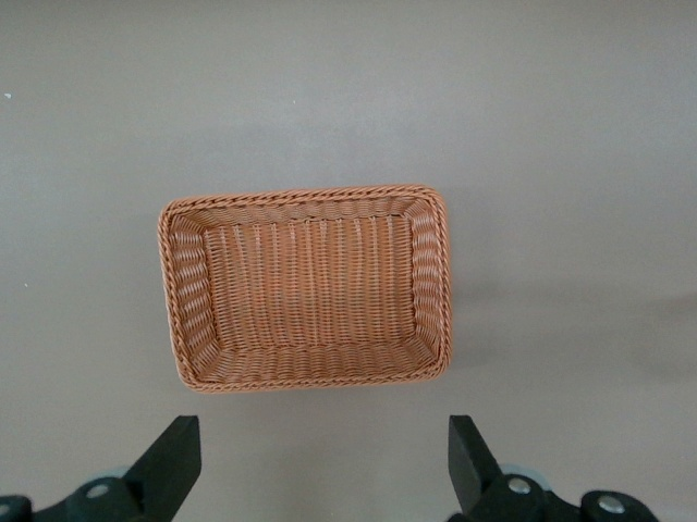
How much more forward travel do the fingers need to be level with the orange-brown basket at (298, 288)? Looks like 0.400 m.
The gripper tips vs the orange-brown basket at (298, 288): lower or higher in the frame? In the frame, the gripper tips appear lower than the orange-brown basket at (298, 288).
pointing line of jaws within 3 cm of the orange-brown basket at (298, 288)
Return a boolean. False
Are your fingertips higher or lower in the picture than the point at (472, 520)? The fingertips are higher in the picture.
